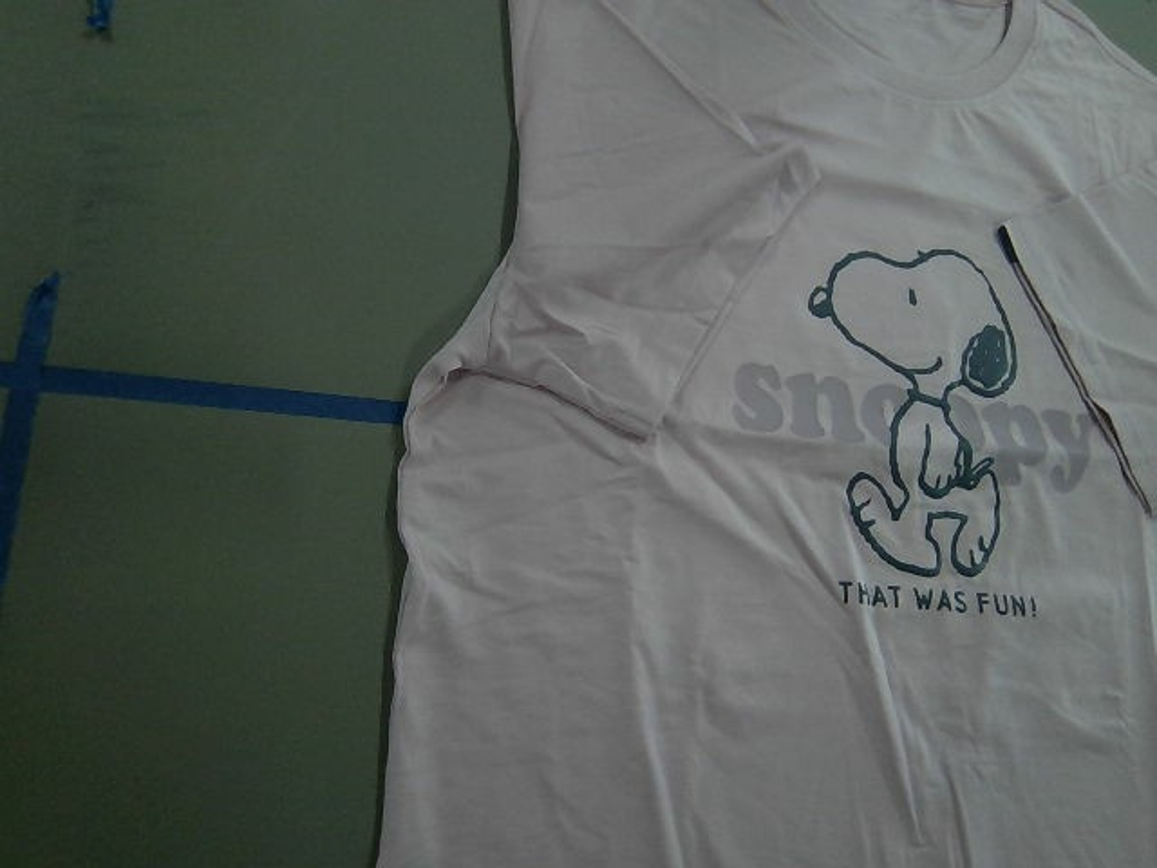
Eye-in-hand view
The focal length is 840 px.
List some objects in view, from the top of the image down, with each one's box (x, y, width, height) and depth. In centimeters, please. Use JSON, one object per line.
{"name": "blue tape", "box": [0, 273, 60, 320], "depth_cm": 30.8}
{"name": "blue tape", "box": [42, 367, 365, 58], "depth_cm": 31.2}

